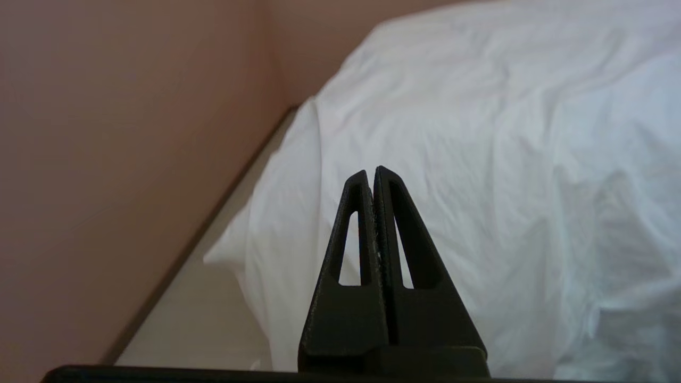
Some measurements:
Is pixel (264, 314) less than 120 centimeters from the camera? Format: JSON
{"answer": true}
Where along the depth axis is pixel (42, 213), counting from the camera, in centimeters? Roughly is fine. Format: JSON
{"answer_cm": 86}
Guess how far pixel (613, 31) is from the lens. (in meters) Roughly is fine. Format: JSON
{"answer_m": 0.77}
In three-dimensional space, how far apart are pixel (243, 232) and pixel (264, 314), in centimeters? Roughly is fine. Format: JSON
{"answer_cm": 15}
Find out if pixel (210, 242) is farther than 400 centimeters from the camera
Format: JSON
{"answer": false}
